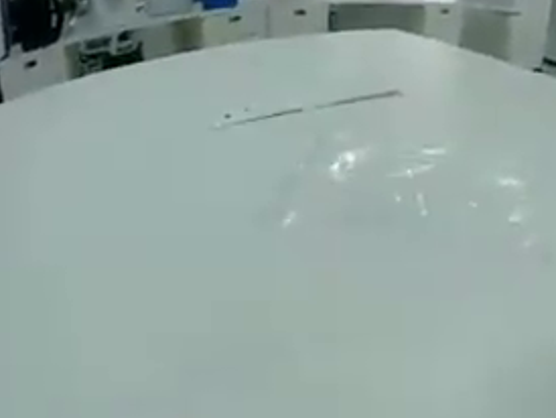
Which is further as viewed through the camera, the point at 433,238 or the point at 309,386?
the point at 433,238

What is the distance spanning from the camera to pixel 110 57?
3.632 meters

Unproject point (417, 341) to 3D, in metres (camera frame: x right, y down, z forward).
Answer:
(0.079, 0.078, 0.231)

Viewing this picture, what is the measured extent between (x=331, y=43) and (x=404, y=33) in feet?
1.004

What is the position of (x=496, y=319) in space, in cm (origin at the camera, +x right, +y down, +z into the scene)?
(13.5, 7.0, 23.7)

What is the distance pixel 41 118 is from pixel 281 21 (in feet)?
6.714

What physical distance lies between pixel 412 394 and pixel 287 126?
0.392 metres

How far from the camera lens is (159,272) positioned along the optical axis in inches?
12.11

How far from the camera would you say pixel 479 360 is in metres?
0.213

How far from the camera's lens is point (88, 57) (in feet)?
12.022

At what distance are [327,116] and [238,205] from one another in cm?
23.5

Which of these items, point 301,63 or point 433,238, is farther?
point 301,63

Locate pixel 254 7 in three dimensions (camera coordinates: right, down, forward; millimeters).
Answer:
(-190, -1182, 2338)

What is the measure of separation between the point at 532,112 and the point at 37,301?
685 millimetres

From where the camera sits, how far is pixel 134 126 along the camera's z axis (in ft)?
1.917

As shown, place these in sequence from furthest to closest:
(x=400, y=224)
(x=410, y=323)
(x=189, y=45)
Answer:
(x=189, y=45)
(x=400, y=224)
(x=410, y=323)

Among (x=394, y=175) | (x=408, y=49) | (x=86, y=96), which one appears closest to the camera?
(x=394, y=175)

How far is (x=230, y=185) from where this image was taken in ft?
1.351

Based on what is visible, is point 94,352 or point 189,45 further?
point 189,45

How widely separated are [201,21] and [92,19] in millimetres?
628

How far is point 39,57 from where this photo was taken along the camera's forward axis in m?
1.811

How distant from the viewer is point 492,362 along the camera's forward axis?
21.0 cm

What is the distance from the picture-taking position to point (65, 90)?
0.881 m
